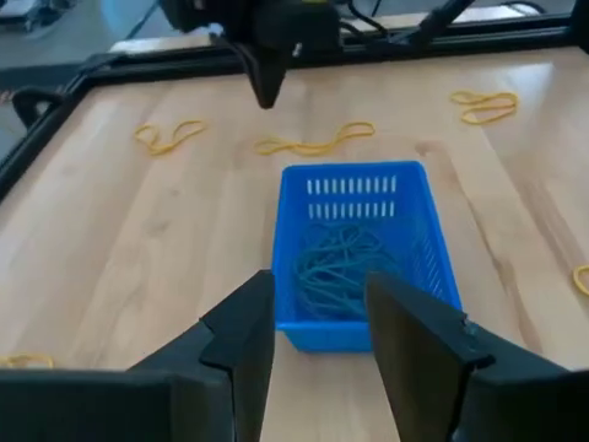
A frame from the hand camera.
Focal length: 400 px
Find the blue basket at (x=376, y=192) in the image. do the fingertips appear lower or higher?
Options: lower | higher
lower
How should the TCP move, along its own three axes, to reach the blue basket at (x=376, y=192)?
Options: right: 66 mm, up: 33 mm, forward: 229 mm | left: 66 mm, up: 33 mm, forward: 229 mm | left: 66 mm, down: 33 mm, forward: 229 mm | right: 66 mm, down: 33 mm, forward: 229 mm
right: 66 mm, down: 33 mm, forward: 229 mm
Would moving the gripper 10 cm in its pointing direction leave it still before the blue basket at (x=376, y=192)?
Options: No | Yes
Yes
